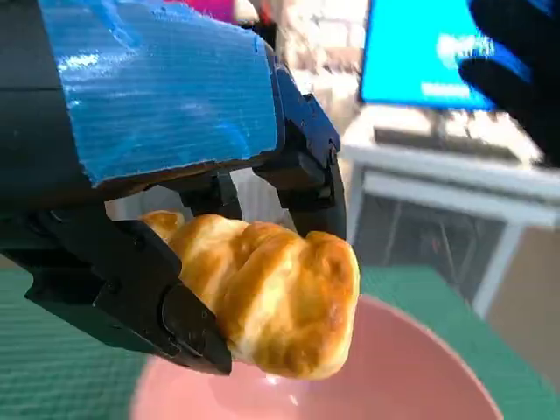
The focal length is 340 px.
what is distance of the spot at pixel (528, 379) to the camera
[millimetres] The depth is 323 millimetres.
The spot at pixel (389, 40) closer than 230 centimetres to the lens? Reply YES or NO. YES
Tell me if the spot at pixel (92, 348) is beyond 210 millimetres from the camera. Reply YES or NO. YES
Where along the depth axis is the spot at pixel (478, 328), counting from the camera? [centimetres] The camera is 39 centimetres from the spot at pixel (478, 328).
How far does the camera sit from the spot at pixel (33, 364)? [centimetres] 29 centimetres, roughly.
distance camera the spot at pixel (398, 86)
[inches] Maybe 45 inches.
